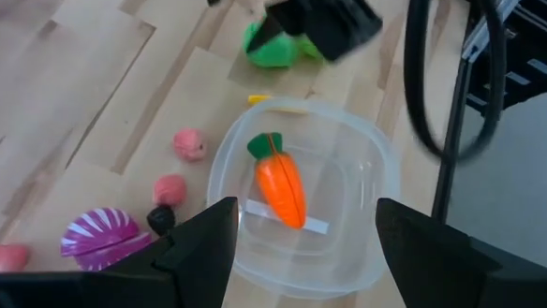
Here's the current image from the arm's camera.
The depth of the spot at pixel x=484, y=162 is 147.2 cm.
The real-world distance between the spot at pixel x=59, y=67 and the spot at pixel x=466, y=287 is approximately 35.0 cm.
Of the spot at pixel x=372, y=21 and the spot at pixel x=466, y=287, nearest the camera position is the spot at pixel x=466, y=287.
The spot at pixel x=59, y=67 is more remote from the camera than the spot at pixel x=22, y=222 by 3.8 cm.
